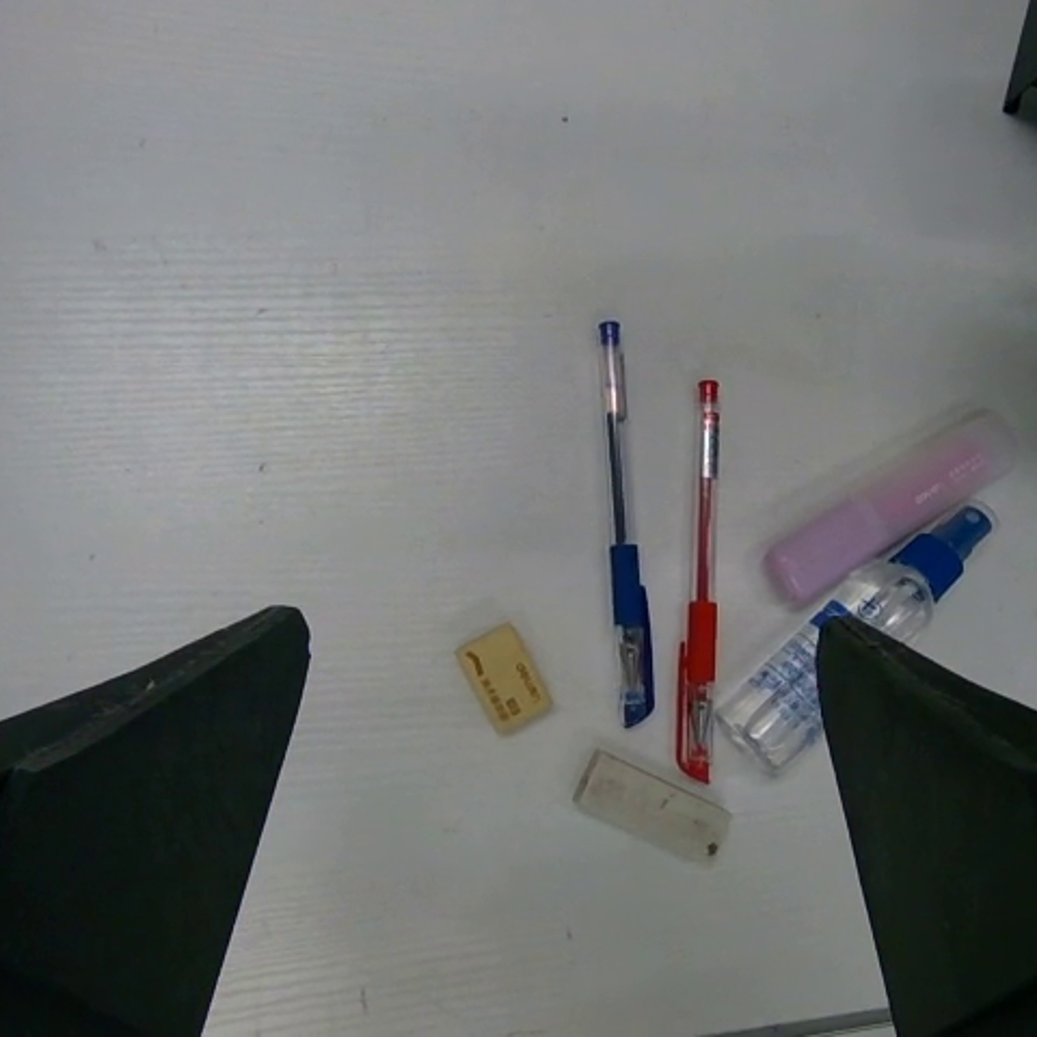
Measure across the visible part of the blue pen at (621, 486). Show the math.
Real size ≈ 14.6 cm
Endpoints: (608, 322), (640, 723)
Size in the image = sqrt((640 - 608)^2 + (723 - 322)^2) = 402 px
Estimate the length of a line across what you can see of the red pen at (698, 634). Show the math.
Real size ≈ 14.5 cm
Endpoints: (692, 776), (709, 381)
Size in the image = sqrt((709 - 692)^2 + (776 - 381)^2) = 395 px
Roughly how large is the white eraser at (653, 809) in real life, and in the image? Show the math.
Real size ≈ 5.6 cm
Endpoints: (582, 776), (722, 842)
Size in the image = sqrt((722 - 582)^2 + (842 - 776)^2) = 155 px
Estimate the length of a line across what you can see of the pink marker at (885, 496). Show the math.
Real size ≈ 2.6 cm
Endpoints: (873, 478), (909, 532)
Size in the image = sqrt((909 - 873)^2 + (532 - 478)^2) = 65 px
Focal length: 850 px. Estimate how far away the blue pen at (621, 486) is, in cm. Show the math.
Distance = focal length * real size / size in the image = 850 * 14.6 / 402 = 30.9 cm
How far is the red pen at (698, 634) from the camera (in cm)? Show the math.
Distance = focal length * real size / size in the image = 850 * 14.5 / 395 = 31.2 cm
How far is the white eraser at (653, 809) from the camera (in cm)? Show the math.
Distance = focal length * real size / size in the image = 850 * 5.6 / 155 = 30.7 cm
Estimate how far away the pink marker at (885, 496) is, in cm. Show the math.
Distance = focal length * real size / size in the image = 850 * 2.6 / 65 = 34.0 cm
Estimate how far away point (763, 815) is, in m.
0.309
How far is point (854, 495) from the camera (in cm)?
32.4
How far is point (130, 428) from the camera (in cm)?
28.4
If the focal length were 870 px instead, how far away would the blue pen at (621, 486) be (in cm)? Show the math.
Distance = focal length * real size / size in the image = 870 * 14.6 / 402 = 31.6 cm
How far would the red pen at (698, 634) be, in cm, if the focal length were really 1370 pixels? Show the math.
Distance = focal length * real size / size in the image = 1370 * 14.5 / 395 = 50.3 cm
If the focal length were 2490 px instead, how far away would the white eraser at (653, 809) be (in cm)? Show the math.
Distance = focal length * real size / size in the image = 2490 * 5.6 / 155 = 90.0 cm
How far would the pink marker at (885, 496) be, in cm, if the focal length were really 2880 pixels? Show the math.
Distance = focal length * real size / size in the image = 2880 * 2.6 / 65 = 115.2 cm
